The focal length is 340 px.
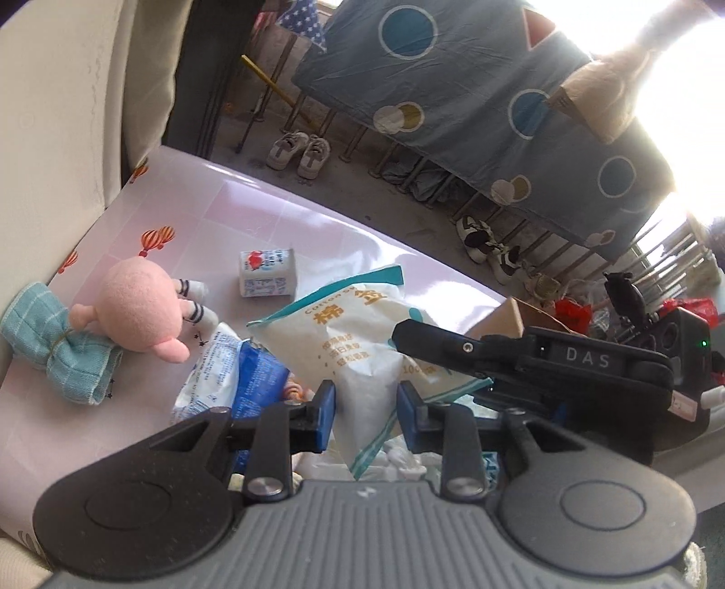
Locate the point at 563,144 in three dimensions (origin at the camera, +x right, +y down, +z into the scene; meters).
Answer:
(0.826, -0.684, 1.111)

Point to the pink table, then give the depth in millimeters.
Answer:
[190, 213], 392 millimeters

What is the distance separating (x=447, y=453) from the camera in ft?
0.242

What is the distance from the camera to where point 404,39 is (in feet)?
3.040

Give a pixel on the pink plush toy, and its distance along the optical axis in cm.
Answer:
(136, 308), 24.1 cm

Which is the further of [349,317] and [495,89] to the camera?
[495,89]

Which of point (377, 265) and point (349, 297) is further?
point (377, 265)

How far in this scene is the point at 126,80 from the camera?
25.0 centimetres

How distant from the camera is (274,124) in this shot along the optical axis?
1285 millimetres

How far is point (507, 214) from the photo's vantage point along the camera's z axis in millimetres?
1494

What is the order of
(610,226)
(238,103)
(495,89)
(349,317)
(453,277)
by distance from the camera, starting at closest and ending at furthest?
(349,317) → (453,277) → (495,89) → (238,103) → (610,226)

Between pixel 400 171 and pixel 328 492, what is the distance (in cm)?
153.7

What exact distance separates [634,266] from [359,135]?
1.697 m

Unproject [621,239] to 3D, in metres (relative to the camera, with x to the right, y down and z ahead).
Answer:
(1.347, -0.364, 1.372)

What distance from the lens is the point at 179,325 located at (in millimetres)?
276

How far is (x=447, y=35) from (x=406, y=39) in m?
0.150

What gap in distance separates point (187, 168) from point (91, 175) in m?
0.170

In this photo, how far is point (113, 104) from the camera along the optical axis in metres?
0.241

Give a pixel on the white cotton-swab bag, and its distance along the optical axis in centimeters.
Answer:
(363, 345), 15.9 centimeters

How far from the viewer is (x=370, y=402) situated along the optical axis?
5.55 inches
